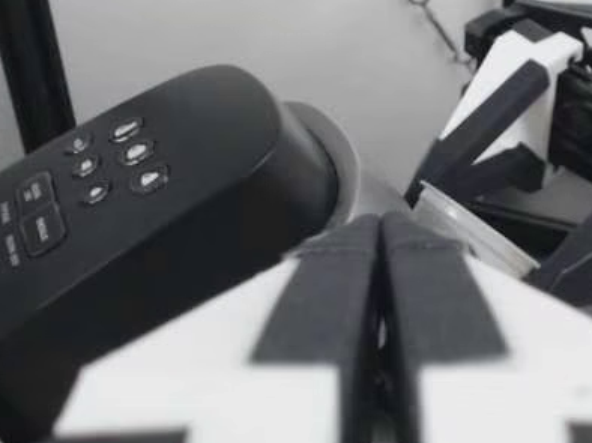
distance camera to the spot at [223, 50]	57.3 centimeters
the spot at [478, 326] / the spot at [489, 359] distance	0.7 centimeters
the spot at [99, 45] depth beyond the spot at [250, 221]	27.8 centimeters
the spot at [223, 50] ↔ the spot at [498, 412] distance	52.6 centimeters
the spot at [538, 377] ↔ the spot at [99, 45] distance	45.9 centimeters
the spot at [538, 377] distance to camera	6.7 centimeters
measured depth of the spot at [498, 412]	6.3 centimeters
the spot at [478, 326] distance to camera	7.7 centimeters
